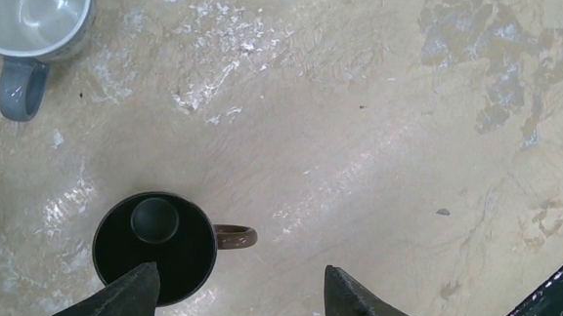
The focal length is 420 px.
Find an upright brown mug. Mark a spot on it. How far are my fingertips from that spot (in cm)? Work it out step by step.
Where the fingertips would meet: at (240, 274), depth ≈ 14.8 cm
Upright brown mug: at (155, 252), depth ≈ 25.3 cm
Ahead = object depth − fingertip depth = 25.3 − 14.8 = 10.5 cm
Right of the fingertips ≈ -5.7 cm
Down from the fingertips ≈ 0.4 cm
Straight-line distance = √(ahead² + right² + down²) = √(10.5² + (-5.7)² + 0.4²) = 12.0 cm
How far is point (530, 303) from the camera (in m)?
0.424
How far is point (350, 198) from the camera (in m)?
0.353
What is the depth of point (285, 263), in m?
0.348
